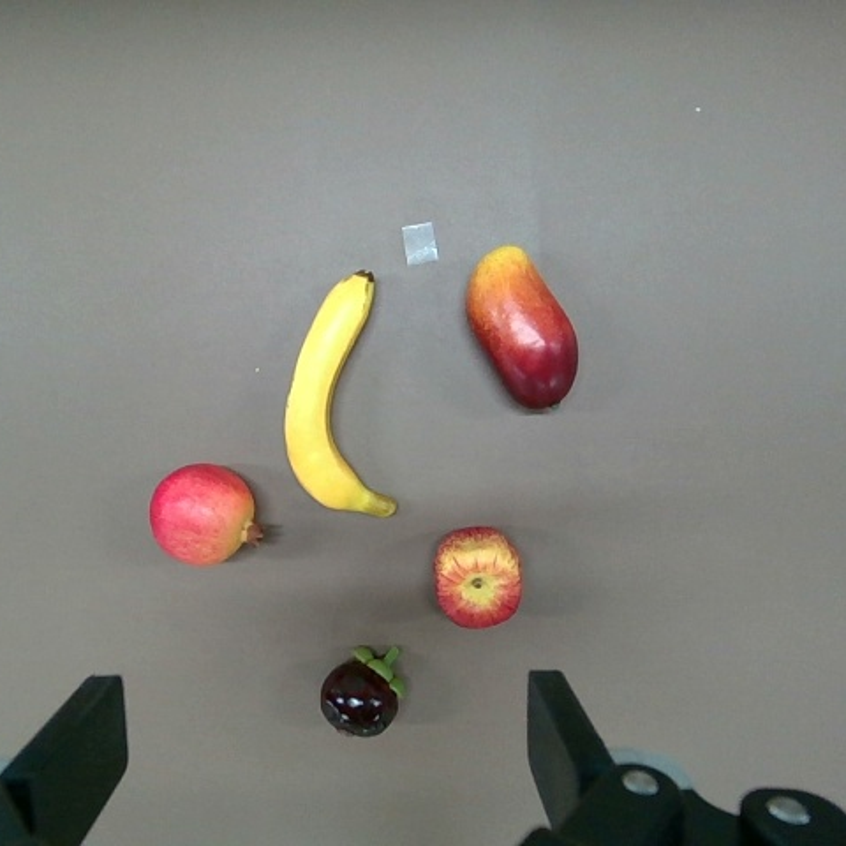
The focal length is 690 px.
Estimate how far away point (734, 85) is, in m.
0.50
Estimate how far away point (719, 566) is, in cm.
53.5
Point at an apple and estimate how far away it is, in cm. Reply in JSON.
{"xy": [480, 575], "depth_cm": 49.0}
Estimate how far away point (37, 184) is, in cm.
54.7
